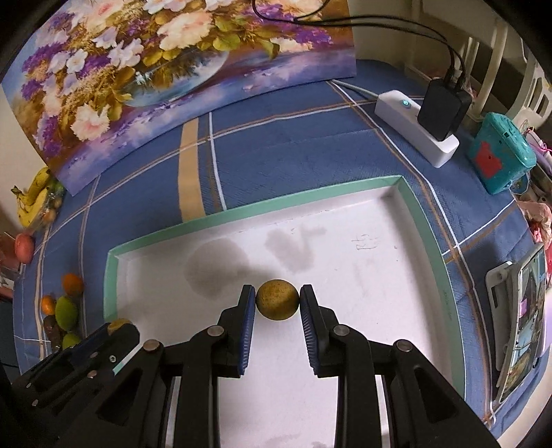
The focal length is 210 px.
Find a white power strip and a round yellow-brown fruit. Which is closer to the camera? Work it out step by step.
White power strip: at (415, 127), depth ≈ 17.8 cm
Round yellow-brown fruit: at (277, 299), depth ≈ 11.3 cm
Depths: 11.3 < 17.8
Closer to the camera: round yellow-brown fruit
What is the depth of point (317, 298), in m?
0.154
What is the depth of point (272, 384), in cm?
13.3
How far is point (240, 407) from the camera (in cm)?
12.7
